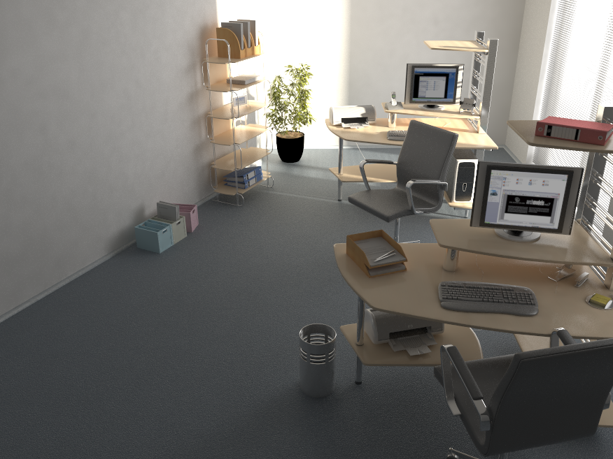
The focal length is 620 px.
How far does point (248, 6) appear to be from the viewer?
623cm

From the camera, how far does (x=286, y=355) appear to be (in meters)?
3.90

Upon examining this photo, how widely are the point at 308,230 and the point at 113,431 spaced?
8.89 feet

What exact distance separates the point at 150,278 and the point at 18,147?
134cm

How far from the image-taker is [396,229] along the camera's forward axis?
4956 millimetres

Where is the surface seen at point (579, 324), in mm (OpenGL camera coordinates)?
(1279, -446, -2911)

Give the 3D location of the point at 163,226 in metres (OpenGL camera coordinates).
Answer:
(-1.20, 0.03, -5.21)

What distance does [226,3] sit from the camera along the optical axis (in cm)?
591

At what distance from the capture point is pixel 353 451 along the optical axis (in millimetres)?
3165

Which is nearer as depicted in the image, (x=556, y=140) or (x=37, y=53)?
(x=556, y=140)

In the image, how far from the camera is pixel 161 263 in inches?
197

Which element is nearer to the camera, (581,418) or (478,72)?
(581,418)

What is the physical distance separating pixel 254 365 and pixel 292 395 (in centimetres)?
37

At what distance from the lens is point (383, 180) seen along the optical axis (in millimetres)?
5902

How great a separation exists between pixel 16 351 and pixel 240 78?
10.4 ft

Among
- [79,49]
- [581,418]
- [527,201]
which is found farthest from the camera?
[79,49]

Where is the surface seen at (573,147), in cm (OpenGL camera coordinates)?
(125, 38, -293)

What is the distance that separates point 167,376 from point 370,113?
11.0 ft

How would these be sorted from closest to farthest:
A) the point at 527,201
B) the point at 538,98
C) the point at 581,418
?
the point at 581,418, the point at 527,201, the point at 538,98

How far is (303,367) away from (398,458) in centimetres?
72

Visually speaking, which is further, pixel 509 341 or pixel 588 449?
pixel 509 341

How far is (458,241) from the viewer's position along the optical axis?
3.35 m

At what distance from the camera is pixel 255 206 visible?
19.9ft
